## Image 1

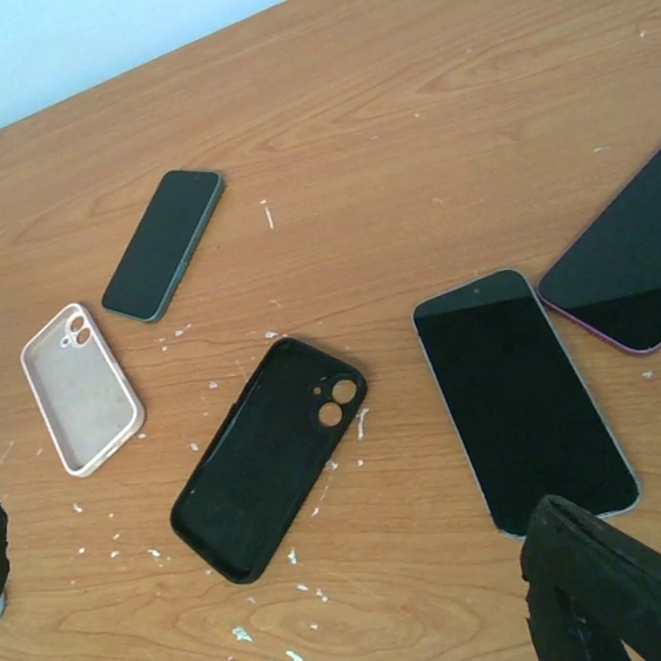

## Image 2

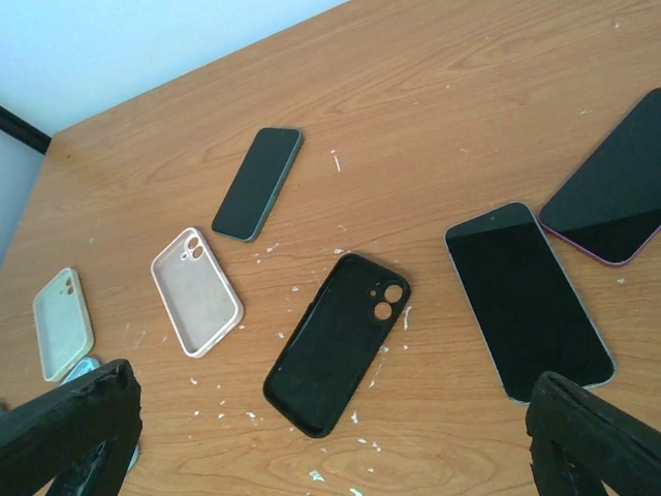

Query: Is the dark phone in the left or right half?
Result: Right
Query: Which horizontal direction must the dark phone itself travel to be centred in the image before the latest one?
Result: Left
